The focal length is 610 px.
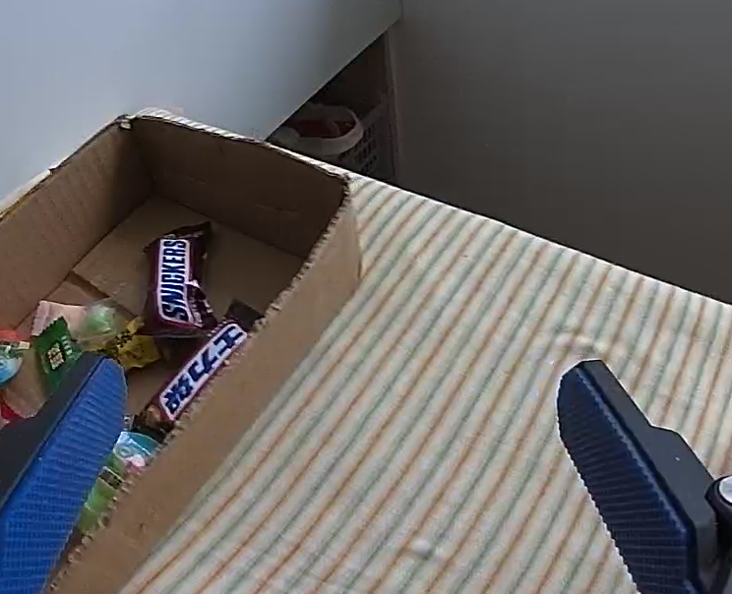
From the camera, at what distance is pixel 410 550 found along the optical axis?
233 millimetres

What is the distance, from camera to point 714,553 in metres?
0.068

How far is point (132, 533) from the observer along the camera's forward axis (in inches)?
8.12

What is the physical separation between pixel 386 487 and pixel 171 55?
0.385 meters

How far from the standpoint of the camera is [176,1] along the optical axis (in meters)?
0.433

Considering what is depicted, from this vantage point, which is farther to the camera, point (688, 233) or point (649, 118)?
point (688, 233)

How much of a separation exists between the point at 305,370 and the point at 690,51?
55.5 centimetres

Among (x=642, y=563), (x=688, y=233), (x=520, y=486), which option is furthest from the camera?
(x=688, y=233)

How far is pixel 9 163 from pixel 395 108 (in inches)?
23.97

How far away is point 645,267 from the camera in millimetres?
816

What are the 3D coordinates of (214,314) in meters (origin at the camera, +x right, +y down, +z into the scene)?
(-0.077, 0.010, 0.305)

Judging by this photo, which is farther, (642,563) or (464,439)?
(464,439)

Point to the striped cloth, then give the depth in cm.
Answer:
(433, 562), 22.9 cm

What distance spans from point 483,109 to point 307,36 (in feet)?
0.942

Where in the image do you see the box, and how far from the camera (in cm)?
(236, 414), 24.7 cm

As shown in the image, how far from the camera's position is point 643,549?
0.080 metres

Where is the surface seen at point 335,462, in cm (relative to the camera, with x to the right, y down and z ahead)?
(-1.3, 7.3, 25.9)

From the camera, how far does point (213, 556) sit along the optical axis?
23.5 cm

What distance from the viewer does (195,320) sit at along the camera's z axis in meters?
0.288
